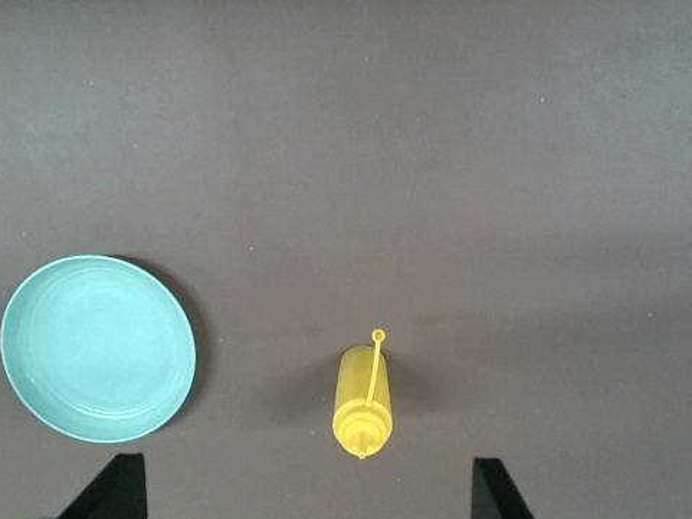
What would the coordinates of the yellow squeeze bottle be in the camera's reference frame (x right, y down, z forward), in m?
(0.009, 0.123, 0.436)
